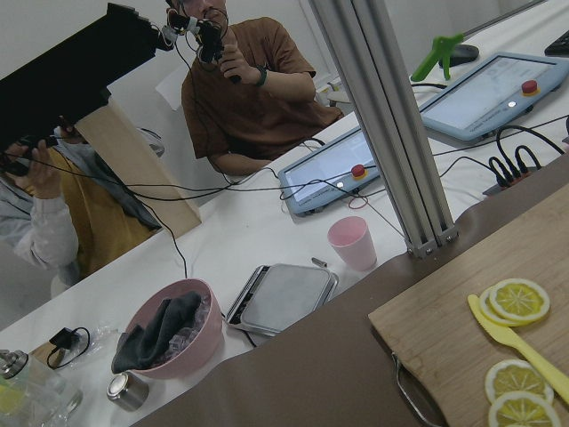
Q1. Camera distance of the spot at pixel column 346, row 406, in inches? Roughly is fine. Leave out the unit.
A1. 19

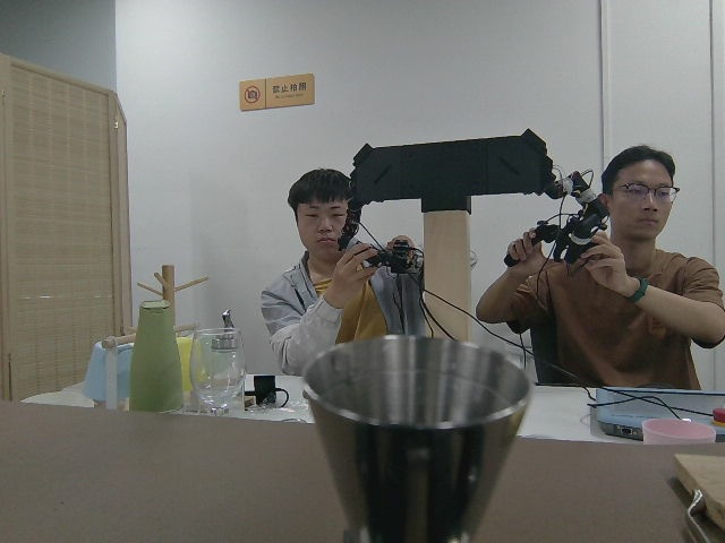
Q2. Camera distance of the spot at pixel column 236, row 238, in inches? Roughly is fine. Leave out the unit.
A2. 105

